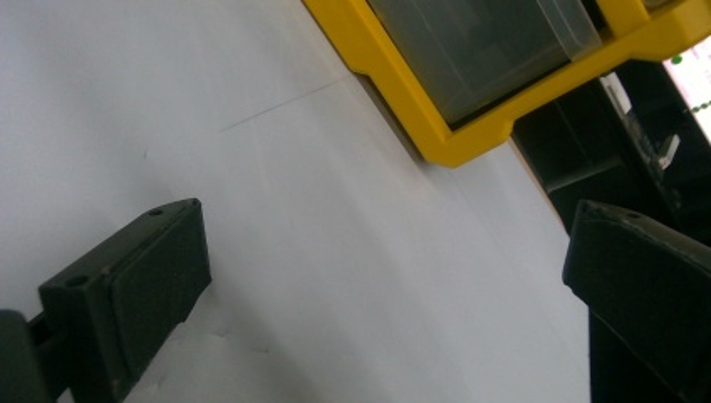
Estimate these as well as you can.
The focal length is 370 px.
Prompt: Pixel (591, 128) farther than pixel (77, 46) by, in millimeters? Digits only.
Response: 1140

